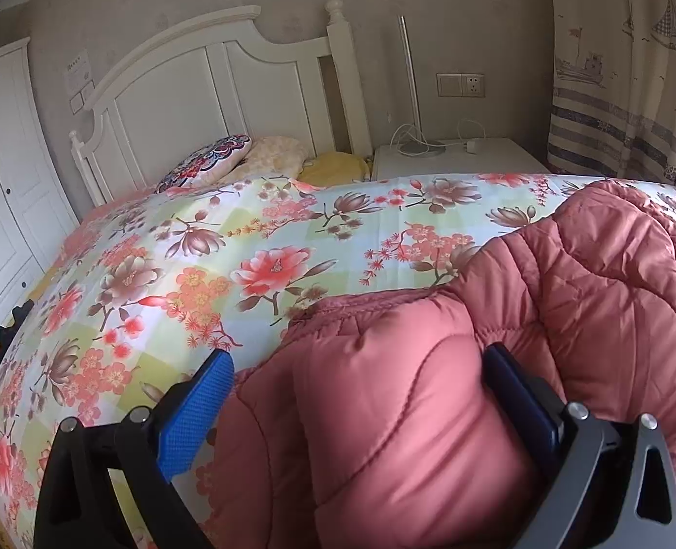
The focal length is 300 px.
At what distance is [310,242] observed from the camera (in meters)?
0.316

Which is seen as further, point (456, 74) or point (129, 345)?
point (456, 74)

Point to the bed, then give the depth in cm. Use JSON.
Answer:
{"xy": [163, 259], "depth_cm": 28.2}

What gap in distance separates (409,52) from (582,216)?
90.3 centimetres

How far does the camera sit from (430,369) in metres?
0.076

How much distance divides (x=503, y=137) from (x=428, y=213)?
33.66 inches

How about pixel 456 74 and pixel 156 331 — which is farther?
pixel 456 74

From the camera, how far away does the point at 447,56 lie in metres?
0.742

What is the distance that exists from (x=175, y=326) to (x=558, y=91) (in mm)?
1010

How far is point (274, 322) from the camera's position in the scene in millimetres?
238

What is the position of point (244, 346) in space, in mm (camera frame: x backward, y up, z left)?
(-224, -57, 74)

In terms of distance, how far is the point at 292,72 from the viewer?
2.708 feet

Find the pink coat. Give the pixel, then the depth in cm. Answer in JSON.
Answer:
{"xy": [576, 288], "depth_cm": 8.7}

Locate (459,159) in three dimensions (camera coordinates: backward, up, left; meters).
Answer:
(-0.775, 0.335, -0.350)

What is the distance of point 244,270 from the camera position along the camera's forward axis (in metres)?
0.296

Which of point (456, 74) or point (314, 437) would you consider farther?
point (456, 74)

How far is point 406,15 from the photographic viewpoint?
0.672 meters

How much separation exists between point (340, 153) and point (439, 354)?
3.203 feet

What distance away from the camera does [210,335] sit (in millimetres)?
238
